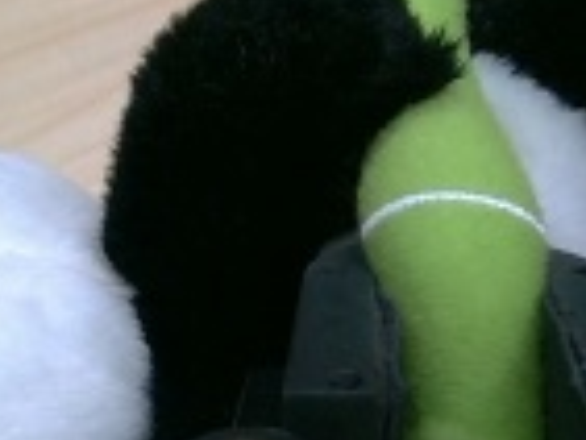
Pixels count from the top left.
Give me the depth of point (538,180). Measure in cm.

12.0 centimeters

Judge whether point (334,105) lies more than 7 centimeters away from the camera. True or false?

true

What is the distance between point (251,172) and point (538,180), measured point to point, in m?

0.038 meters

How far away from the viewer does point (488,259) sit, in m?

0.095 meters

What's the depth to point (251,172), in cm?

12.3 centimeters

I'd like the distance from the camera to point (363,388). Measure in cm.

7.5 centimeters

